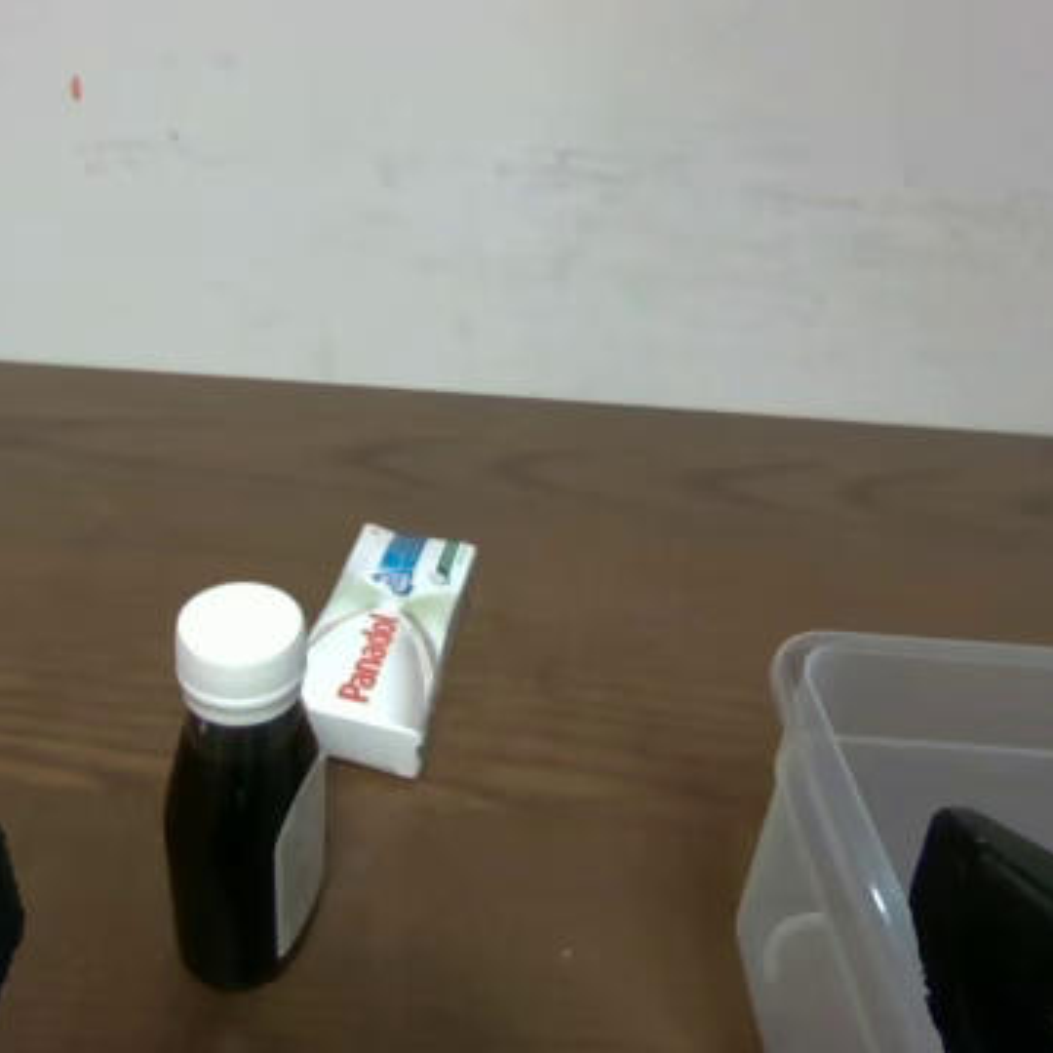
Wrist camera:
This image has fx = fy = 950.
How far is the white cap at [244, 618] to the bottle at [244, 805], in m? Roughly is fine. 0.04 meters
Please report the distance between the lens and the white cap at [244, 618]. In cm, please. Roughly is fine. 22 centimeters
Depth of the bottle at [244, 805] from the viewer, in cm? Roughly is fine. 22 centimeters
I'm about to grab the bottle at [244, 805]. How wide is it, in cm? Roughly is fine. 4 centimeters
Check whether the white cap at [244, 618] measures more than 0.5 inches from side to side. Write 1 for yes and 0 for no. 1
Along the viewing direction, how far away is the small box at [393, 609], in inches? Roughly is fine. 14 inches
